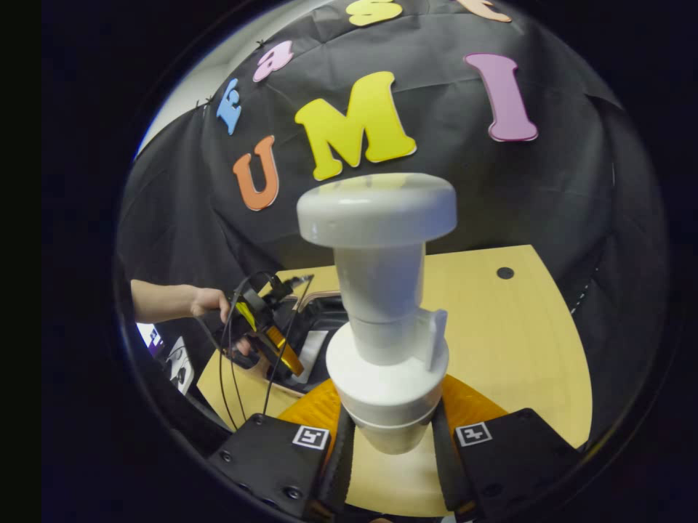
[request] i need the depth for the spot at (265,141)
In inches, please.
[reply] approximately 30.4 in
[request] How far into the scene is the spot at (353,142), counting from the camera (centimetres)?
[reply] approximately 67.2 cm
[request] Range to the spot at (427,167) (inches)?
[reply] approximately 25.1 in
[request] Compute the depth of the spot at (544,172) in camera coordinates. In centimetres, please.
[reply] approximately 49.3 cm
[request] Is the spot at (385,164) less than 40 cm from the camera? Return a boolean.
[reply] false
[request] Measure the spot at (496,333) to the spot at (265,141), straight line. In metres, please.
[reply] approximately 1.026 m
